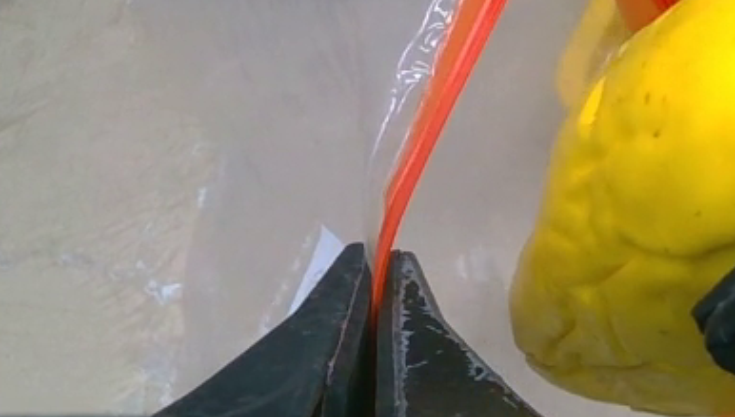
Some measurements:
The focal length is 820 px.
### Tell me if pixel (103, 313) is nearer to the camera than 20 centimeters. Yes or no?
No

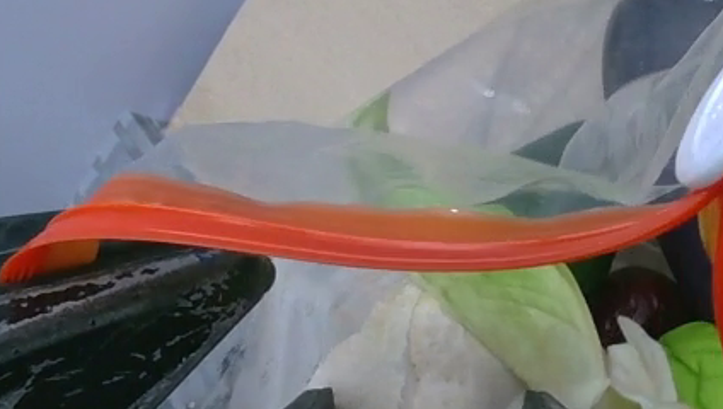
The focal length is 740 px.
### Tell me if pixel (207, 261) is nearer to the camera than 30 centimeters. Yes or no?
Yes

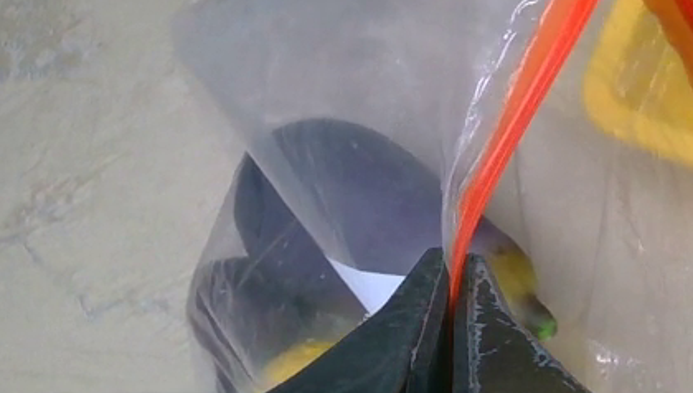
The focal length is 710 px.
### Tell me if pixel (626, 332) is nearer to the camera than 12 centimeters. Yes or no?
No

